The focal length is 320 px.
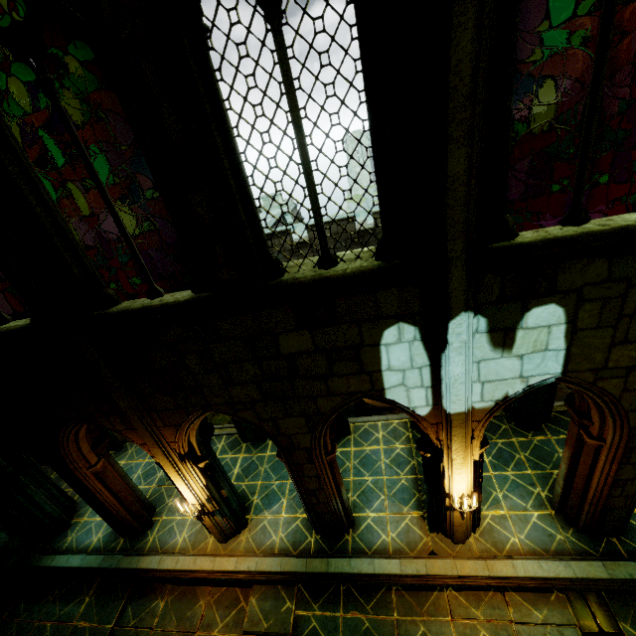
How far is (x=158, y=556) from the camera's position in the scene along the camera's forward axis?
8.47 meters

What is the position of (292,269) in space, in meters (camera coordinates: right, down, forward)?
(-0.38, -0.73, 4.83)

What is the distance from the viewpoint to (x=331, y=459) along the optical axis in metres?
6.79

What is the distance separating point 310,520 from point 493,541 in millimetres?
4234

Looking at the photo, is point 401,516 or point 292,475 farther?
point 401,516

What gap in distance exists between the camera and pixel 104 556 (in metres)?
8.81

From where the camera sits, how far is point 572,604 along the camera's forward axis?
21.0ft

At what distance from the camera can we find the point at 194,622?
7.45m

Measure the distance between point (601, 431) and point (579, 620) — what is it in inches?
153

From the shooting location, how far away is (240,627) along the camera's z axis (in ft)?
23.6

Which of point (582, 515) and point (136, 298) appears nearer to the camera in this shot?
point (136, 298)

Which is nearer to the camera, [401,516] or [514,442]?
[401,516]

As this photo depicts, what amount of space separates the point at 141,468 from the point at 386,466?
8636 mm

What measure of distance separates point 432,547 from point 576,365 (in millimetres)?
5488

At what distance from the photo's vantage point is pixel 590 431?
585 centimetres

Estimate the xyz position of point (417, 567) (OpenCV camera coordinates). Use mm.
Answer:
(2206, 5520, 7023)

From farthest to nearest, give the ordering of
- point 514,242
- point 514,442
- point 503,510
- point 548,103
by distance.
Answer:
1. point 548,103
2. point 514,442
3. point 503,510
4. point 514,242

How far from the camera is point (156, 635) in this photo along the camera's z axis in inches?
292

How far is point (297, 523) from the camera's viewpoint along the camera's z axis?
8.56 m

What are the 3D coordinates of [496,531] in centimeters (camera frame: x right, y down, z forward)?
(416, 497, 741)

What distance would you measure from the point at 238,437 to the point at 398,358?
8.72 metres

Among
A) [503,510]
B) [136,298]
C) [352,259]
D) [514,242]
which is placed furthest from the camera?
[503,510]

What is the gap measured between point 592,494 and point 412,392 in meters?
4.57
